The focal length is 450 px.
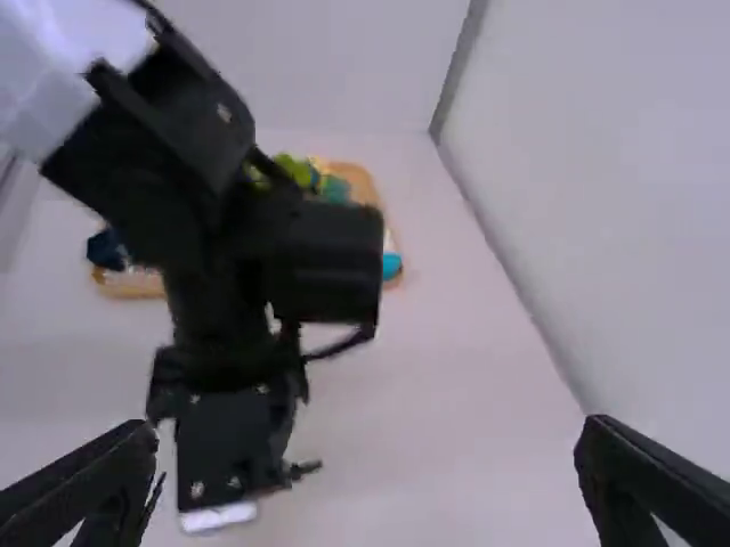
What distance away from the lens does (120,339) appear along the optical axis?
1.533 feet

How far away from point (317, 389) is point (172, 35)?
0.36m

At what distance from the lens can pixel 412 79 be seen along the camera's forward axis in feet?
2.65

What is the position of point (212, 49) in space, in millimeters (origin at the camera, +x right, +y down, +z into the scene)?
(-241, -360, 696)

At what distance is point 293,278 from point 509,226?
1.764 feet

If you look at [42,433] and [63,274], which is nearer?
[42,433]

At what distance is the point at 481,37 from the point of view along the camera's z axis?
748 mm

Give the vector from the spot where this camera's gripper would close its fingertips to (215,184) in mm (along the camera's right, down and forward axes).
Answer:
(-62, -73, 86)

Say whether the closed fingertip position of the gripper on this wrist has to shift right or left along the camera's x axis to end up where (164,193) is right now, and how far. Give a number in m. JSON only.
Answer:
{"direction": "left", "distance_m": 0.081}

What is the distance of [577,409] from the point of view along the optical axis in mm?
526

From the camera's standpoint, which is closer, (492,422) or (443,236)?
(492,422)

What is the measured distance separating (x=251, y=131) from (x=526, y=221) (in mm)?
523

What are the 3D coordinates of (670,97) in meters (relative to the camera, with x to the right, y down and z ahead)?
(0.302, -0.181, 0.440)

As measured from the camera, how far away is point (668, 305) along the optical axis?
0.45 metres

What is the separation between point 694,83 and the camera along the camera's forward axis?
418 mm

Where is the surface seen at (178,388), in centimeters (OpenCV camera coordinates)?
(-12.0, 7.0, 28.5)

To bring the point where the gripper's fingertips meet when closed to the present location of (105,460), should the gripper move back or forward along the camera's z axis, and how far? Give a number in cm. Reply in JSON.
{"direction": "back", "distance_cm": 1.8}

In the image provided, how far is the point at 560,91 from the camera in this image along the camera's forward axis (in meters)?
0.58

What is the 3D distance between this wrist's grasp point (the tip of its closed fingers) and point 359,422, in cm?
38.2

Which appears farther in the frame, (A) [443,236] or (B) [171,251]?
(A) [443,236]

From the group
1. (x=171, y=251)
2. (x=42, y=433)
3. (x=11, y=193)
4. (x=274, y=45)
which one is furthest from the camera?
(x=274, y=45)

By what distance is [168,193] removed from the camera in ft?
0.58

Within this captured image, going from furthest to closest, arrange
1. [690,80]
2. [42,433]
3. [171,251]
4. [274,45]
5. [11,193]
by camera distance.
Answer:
[274,45]
[11,193]
[690,80]
[42,433]
[171,251]

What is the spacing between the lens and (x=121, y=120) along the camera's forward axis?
0.527 feet

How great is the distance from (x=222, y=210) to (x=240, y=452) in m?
0.14

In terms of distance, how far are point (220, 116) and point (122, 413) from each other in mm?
338

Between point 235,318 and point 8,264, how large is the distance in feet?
1.35
